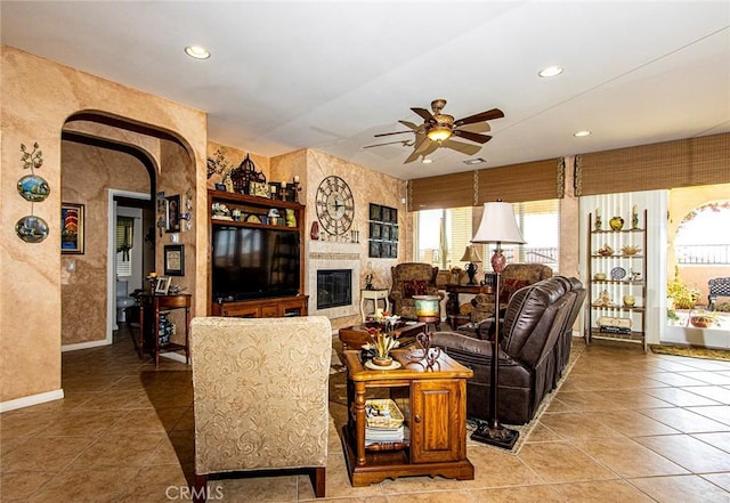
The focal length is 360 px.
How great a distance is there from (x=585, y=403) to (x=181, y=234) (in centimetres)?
450

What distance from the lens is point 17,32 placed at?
2688 mm

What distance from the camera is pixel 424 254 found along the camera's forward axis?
25.0 feet

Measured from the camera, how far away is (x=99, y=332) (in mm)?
5125

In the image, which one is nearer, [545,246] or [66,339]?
[66,339]

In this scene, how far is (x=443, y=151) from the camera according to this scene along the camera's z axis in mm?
5633

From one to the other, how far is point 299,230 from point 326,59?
2875 millimetres

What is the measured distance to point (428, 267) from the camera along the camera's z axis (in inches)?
271

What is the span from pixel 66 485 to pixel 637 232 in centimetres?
684

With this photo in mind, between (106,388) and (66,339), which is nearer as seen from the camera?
(106,388)

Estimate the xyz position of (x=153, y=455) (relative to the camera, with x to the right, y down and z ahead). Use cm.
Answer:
(-132, 127, 226)

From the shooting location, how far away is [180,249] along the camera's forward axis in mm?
4301

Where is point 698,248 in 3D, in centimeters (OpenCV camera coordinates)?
(758, -8, 823)

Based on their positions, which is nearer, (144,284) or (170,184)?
(170,184)

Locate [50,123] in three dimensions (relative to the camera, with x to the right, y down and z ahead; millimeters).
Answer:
(-2650, -1077, 3057)

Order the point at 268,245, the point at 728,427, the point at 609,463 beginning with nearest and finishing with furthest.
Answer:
the point at 609,463
the point at 728,427
the point at 268,245

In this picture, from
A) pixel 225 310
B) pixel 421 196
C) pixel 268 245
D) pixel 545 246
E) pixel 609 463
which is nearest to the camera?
pixel 609 463

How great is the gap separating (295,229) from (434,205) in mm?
3119

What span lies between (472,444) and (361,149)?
14.3ft

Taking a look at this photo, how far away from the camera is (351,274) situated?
636 cm

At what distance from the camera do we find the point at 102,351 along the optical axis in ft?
15.7

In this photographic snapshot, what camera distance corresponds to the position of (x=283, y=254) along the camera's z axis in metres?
5.29

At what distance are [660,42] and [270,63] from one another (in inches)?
122
